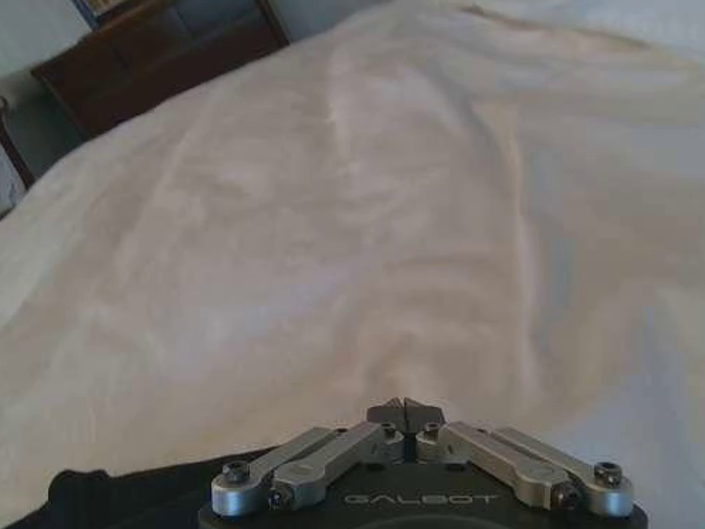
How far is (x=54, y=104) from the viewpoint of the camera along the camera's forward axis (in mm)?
2767

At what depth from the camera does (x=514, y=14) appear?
68.6 cm

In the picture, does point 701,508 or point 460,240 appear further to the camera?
point 460,240

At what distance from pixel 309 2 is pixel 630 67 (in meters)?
2.851

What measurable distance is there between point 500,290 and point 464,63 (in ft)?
1.204

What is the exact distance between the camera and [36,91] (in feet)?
8.648

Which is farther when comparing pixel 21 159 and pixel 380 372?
pixel 21 159

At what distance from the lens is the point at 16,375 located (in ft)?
1.533

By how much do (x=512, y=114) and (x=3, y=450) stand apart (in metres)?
0.454

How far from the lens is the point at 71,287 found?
58.0 centimetres

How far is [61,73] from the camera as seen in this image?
103.40 inches

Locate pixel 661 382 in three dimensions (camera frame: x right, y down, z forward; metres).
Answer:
(0.116, 0.044, 0.202)

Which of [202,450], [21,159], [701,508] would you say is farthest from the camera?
[21,159]

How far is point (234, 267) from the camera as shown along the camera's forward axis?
457 mm

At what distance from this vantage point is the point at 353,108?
2.018ft

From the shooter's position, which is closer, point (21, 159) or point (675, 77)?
point (675, 77)

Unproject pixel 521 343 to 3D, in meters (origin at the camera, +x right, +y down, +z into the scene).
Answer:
(0.077, 0.036, 0.251)

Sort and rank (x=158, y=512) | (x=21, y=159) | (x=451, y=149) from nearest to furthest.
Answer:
(x=158, y=512) < (x=451, y=149) < (x=21, y=159)

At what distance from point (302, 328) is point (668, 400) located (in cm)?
21.9

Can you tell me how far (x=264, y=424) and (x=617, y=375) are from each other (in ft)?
0.600

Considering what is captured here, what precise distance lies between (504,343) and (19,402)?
37.7 centimetres

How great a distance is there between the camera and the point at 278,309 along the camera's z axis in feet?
1.263

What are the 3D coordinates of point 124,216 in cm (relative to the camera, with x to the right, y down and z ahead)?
(-28.9, -6.1, 72.0)
